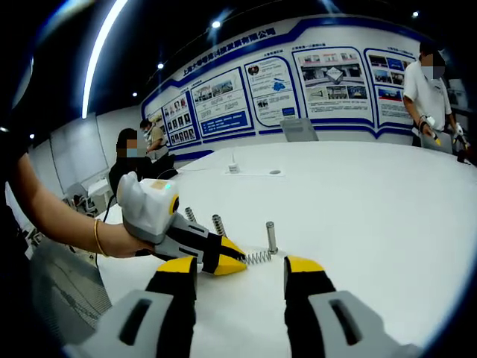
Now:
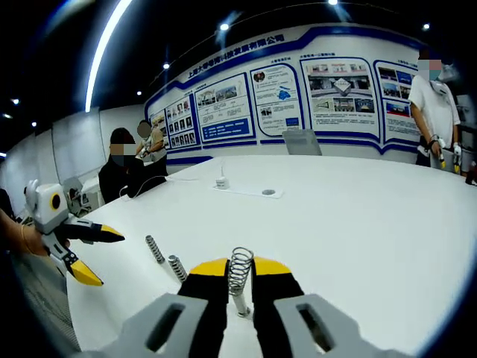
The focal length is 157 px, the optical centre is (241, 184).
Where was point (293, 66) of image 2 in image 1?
[285, 58]
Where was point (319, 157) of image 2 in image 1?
[318, 143]
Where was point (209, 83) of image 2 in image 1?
[205, 80]
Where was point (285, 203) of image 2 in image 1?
[291, 179]
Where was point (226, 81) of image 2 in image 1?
[222, 76]
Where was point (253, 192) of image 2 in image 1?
[262, 173]
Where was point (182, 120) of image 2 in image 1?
[180, 117]
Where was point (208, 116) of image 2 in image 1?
[206, 112]
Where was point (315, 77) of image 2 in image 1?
[308, 67]
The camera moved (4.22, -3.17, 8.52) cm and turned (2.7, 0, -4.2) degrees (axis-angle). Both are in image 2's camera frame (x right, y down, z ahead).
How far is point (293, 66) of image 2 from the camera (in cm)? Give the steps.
In image 1: (285, 58)
Lens distortion: too large to triangulate
Depth by eye ≈ 156.2 cm
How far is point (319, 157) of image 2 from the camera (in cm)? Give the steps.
In image 1: (318, 143)
Lens distortion: too large to triangulate
Depth by eye ≈ 83.1 cm
